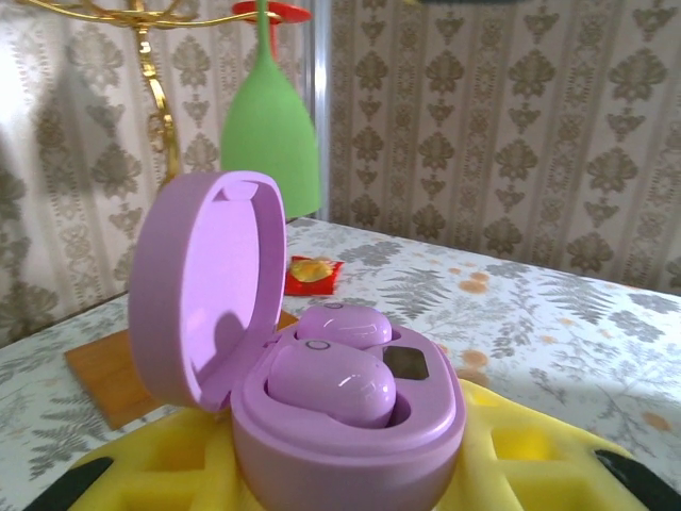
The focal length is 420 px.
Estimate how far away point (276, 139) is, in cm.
30.4
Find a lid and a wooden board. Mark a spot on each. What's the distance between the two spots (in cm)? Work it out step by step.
Lid: pixel (202, 287), depth ~ 7.5 cm
Wooden board: pixel (106, 373), depth ~ 38.4 cm
Offset across the image ~ 22.2 cm
Depth offset = 38.4 - 7.5 = 30.9 cm
Total distance = sqrt(offset across the image**2 + depth offset**2) = sqrt(22.2**2 + 30.9**2) = 38.0 cm
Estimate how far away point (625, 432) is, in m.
0.356
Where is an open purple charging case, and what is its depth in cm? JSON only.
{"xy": [351, 447], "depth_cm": 5.4}
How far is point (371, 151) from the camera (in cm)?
82.9
